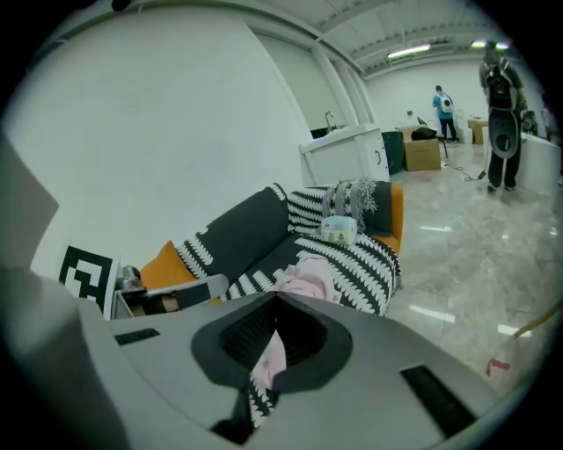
[request] Is the small pack at x=339, y=231 more remote from the camera than the sofa at x=251, y=231? Answer yes or no.
[reply] No
[request] Next: the point at x=344, y=206 or the point at x=252, y=264, which is closer to the camera?
[reply] The point at x=344, y=206
[request] Where along the depth axis is the point at x=260, y=192, counting from the camera?
[reply] ~707 mm
